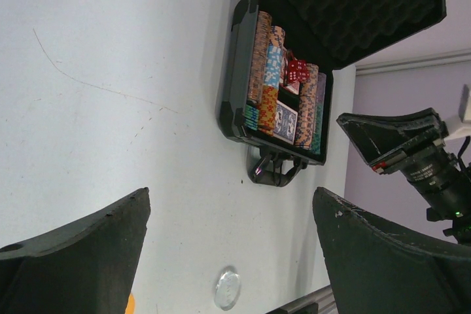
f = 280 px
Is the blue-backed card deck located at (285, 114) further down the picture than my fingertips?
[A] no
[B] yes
A
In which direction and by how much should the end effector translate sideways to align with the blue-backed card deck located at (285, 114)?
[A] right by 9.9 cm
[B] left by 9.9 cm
A
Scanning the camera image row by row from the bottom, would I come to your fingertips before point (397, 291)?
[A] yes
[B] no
B
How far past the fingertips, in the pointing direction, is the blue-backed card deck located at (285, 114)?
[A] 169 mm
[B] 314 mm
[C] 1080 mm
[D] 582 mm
B
